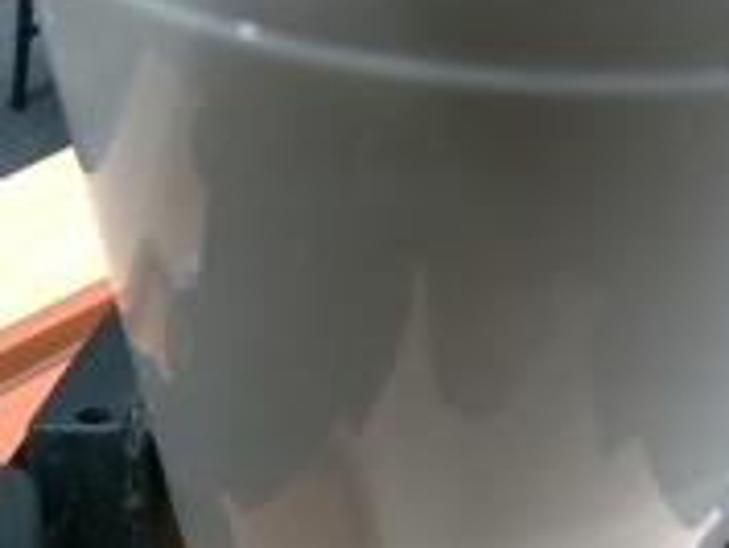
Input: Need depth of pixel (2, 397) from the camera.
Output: 0.213 m
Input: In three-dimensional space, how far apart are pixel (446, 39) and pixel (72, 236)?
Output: 0.359 m
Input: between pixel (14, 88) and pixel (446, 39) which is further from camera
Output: Pixel (14, 88)
